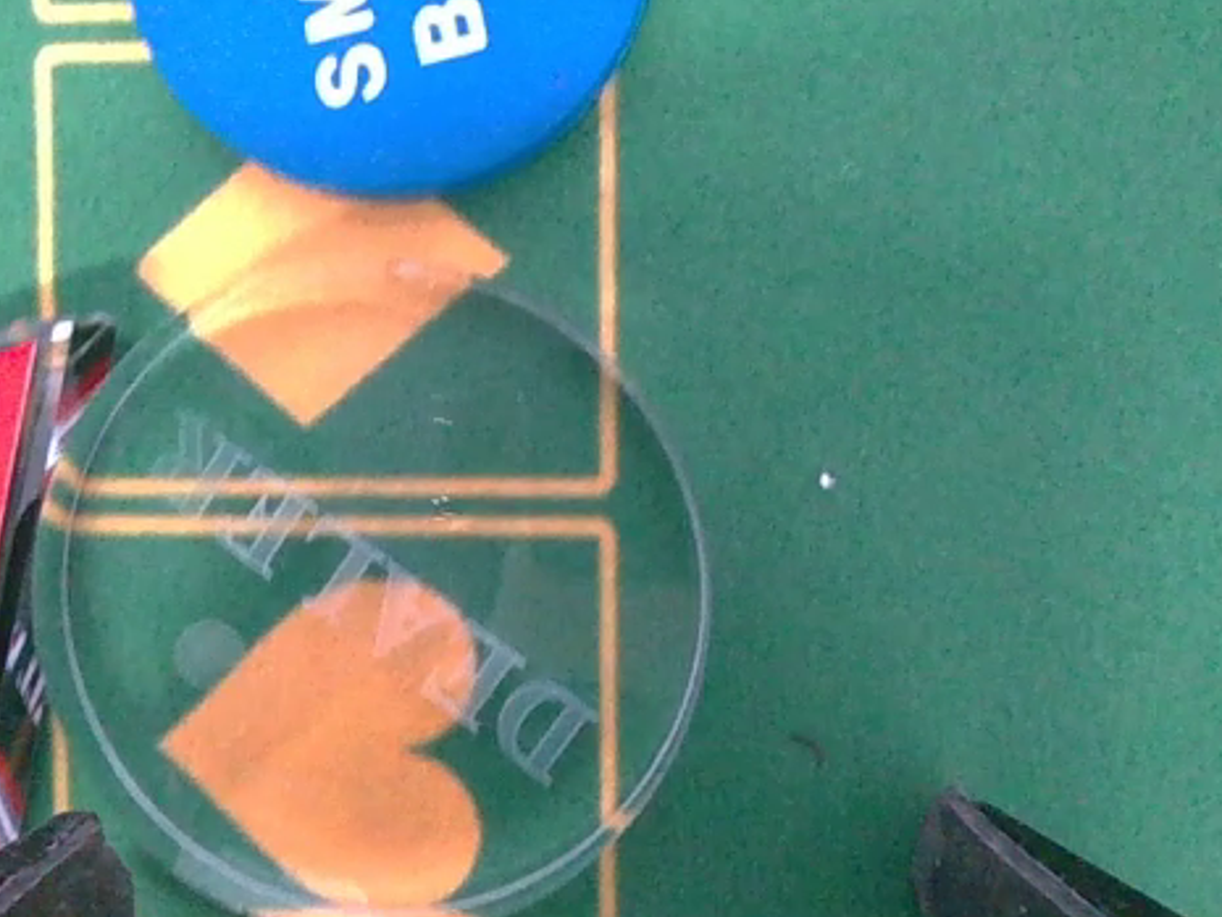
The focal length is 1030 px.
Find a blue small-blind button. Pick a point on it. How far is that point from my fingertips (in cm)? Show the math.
Where the fingertips would meet: at (524, 867), depth ≈ 9.6 cm
Blue small-blind button: at (387, 11), depth ≈ 9.2 cm
Ahead = object depth − fingertip depth = 9.2 − 9.6 = -0.4 cm
Right of the fingertips ≈ -1.2 cm
Down from the fingertips ≈ -7.8 cm
Total distance = √(ahead² + right² + down²) = √((-0.4)² + (-1.2)² + (-7.8)²) = 7.9 cm
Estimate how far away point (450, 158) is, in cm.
9.3
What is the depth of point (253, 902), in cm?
10.2
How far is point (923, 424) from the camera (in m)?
0.095
